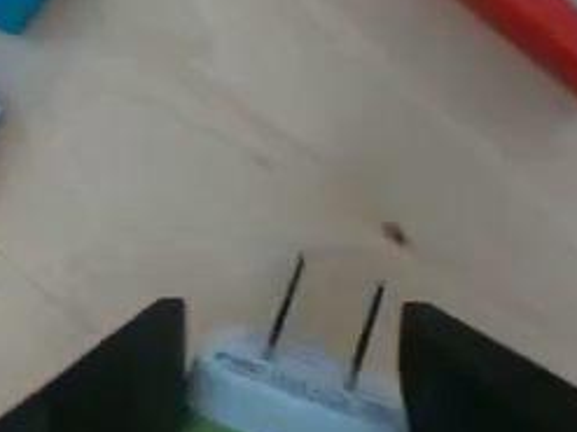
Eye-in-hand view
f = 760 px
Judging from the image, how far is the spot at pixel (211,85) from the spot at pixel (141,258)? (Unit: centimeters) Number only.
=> 3.3
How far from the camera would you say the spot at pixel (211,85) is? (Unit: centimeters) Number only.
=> 13.1
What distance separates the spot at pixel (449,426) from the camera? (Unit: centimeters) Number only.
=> 8.9
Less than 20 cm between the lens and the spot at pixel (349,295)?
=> yes
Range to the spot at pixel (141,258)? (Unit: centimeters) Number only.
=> 13.2
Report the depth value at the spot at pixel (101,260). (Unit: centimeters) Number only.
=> 13.3
